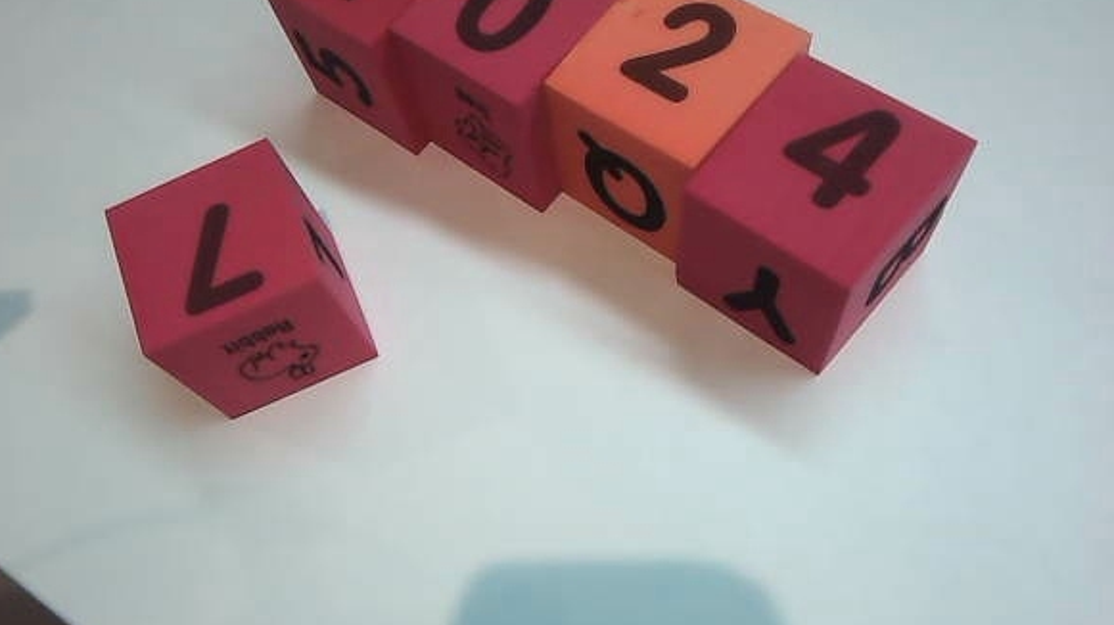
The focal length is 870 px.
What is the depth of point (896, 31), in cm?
28.4
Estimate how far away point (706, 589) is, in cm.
23.3
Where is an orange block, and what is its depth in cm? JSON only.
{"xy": [673, 66], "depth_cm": 23.1}
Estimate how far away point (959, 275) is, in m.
0.252
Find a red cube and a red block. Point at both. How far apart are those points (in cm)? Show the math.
Red cube: at (482, 37), depth ≈ 24.5 cm
Red block: at (238, 288), depth ≈ 23.0 cm
Offset in the image plane ≈ 9.7 cm
Depth offset = 24.5 - 23.0 = 1.5 cm
Total distance = sqrt(offset in the image plane^2 + depth offset^2) = sqrt(9.7^2 + 1.5^2) = 9.8 cm
